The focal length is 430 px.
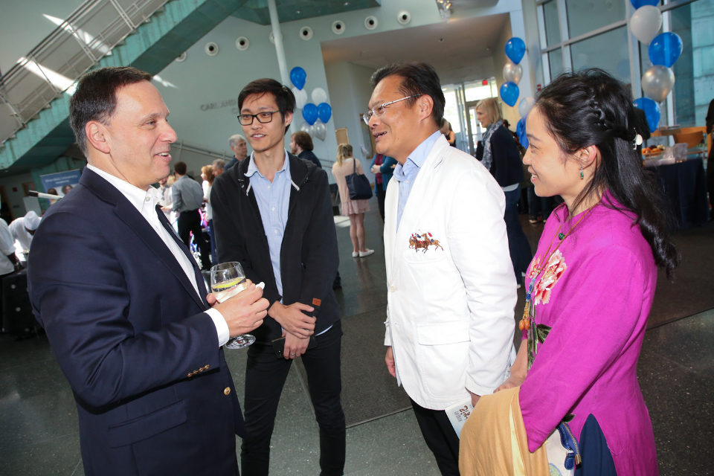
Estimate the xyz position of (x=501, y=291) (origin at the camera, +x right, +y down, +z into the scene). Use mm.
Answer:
(430, 160, 1279)

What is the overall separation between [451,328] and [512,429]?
40cm

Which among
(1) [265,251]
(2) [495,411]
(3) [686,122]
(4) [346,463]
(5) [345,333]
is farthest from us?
(3) [686,122]

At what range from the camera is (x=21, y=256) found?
5844 mm

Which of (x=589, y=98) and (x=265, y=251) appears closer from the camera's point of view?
(x=589, y=98)

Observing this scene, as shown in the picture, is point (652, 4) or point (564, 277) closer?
point (564, 277)

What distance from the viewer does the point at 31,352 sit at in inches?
176

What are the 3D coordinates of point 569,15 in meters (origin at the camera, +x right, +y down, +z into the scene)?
(4.79, -5.03, 9.72)

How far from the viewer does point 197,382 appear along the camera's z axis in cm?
120

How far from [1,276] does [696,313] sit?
22.6 feet

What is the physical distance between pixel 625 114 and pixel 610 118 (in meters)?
0.04

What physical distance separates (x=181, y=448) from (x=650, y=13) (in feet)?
26.3

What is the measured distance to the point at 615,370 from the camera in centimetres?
102

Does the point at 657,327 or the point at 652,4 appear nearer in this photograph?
the point at 657,327

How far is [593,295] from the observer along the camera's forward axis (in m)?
0.92

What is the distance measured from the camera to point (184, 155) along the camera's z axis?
1268 cm

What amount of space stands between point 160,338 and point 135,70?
746 mm

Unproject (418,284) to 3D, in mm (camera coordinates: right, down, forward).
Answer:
(194, 147, 1358)

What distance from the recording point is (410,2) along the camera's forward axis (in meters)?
11.4

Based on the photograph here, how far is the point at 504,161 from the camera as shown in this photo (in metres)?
4.18

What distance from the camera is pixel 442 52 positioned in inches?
590

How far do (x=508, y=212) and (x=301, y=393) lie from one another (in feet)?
8.29

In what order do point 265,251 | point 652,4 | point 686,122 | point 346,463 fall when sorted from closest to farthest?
point 265,251 → point 346,463 → point 652,4 → point 686,122
